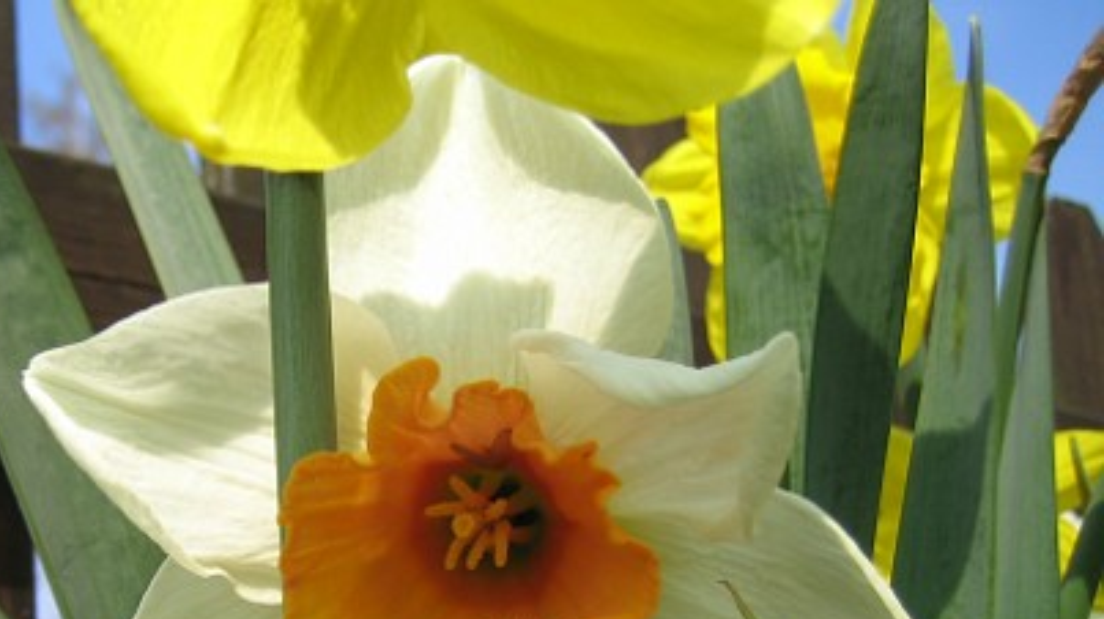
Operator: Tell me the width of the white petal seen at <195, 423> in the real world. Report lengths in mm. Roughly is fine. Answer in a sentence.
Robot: The true width of the white petal seen at <195, 423> is 28 mm.
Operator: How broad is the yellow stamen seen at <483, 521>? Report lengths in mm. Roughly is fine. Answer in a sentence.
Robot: For the yellow stamen seen at <483, 521>, the width is 11 mm.
